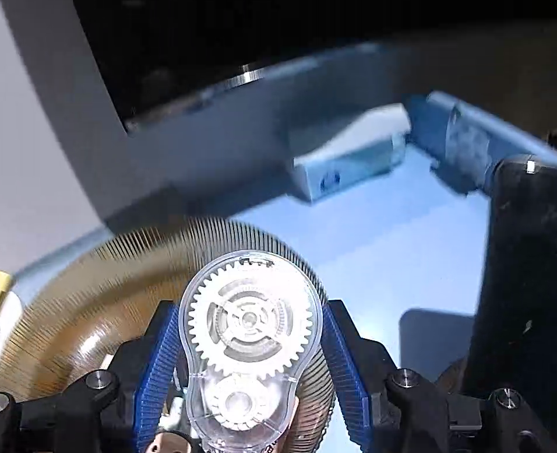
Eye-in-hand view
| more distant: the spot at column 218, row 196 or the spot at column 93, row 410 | the spot at column 218, row 196 |
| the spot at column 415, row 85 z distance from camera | 47.0 cm |
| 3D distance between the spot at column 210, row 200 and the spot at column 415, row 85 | 33.6 cm |
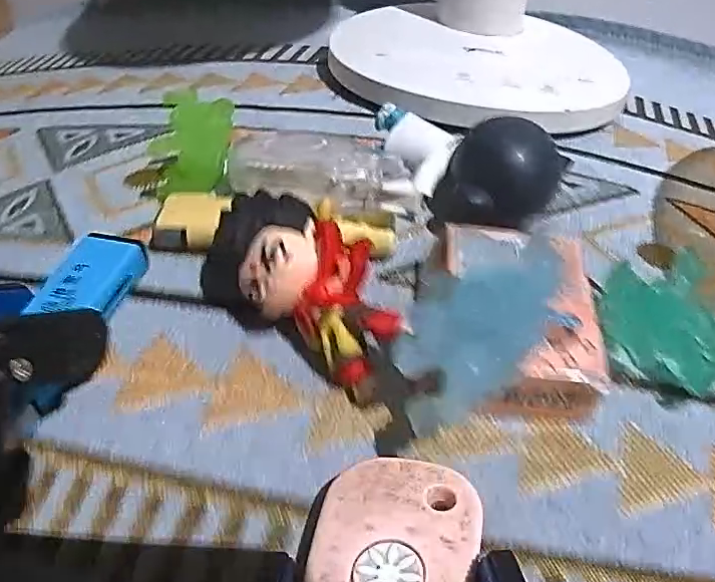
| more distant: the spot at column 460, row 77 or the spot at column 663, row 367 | the spot at column 460, row 77 |
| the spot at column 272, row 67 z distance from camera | 31.7 cm |
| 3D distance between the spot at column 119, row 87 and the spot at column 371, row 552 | 28.9 cm |
